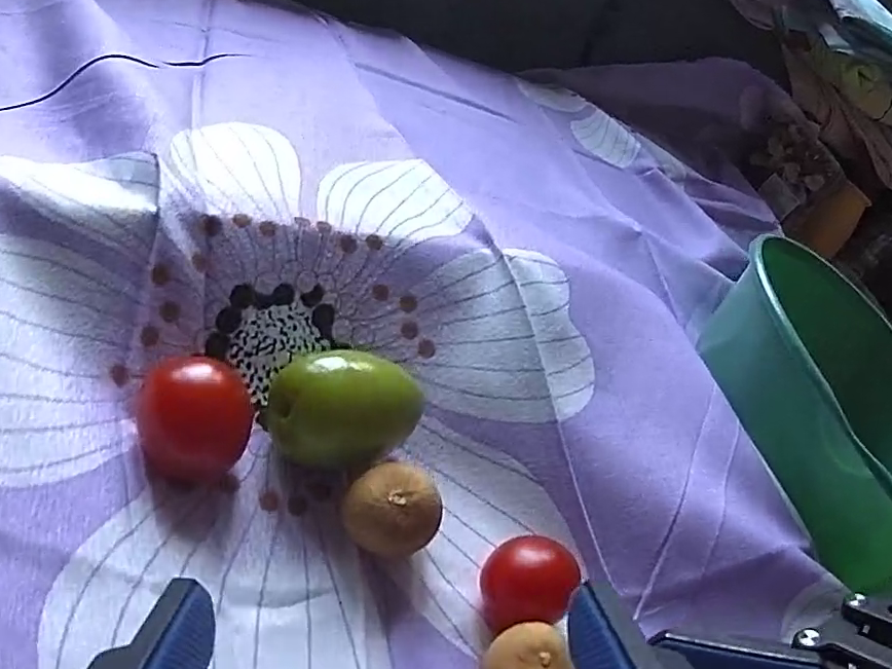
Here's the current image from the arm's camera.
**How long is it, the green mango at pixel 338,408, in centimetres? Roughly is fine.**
~5 centimetres

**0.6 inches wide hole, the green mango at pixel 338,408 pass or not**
no

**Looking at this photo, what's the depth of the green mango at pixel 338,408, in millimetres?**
~167 millimetres

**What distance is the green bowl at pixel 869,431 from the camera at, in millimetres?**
~321 millimetres

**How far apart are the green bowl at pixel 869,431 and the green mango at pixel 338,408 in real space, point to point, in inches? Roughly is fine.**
~14 inches

